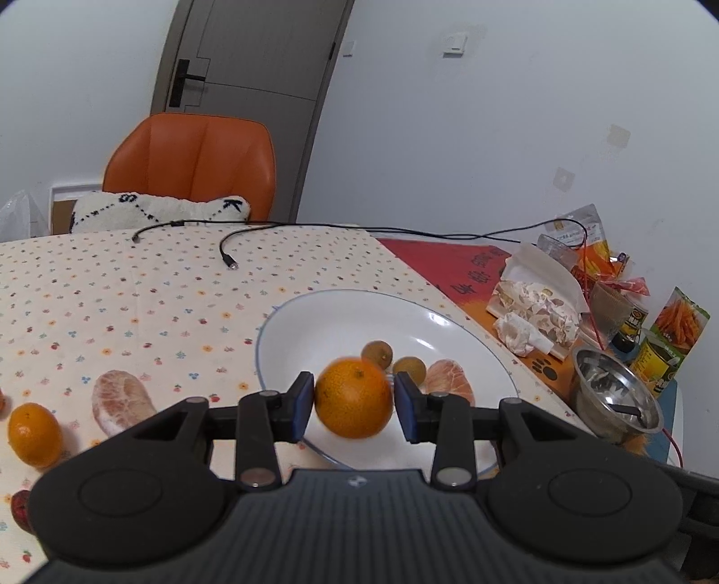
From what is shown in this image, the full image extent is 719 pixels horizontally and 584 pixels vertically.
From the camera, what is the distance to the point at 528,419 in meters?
0.086

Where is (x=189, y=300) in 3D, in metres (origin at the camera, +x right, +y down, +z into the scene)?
(-0.164, 0.000, 0.298)

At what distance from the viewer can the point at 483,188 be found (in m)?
0.906

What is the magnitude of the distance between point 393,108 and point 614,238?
945 mm

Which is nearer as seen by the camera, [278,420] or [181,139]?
[278,420]

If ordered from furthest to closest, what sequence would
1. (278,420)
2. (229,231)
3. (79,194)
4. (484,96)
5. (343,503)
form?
(79,194)
(484,96)
(229,231)
(278,420)
(343,503)

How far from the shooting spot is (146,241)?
0.377m

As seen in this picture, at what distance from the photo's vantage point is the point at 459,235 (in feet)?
3.038

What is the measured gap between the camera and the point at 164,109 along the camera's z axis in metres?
1.148

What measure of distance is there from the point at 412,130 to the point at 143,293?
1101mm

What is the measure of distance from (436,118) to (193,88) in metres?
1.092

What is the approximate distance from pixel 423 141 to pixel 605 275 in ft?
2.551

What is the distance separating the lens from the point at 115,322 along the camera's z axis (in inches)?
9.35

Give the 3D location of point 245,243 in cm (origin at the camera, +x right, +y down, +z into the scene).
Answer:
(-15.7, -8.0, 44.5)

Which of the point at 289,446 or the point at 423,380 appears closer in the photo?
the point at 289,446

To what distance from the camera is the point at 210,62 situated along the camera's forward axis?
1.135 meters

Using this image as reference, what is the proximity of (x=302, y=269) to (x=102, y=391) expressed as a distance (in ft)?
0.923

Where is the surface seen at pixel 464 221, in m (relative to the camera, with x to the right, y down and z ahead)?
(0.329, -0.243, 0.976)

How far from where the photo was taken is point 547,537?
0.125 ft

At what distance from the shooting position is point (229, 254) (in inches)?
15.91

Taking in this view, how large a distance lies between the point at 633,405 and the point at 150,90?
182.8 centimetres

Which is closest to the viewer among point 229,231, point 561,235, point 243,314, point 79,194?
point 243,314

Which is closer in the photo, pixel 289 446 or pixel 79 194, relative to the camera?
pixel 289 446
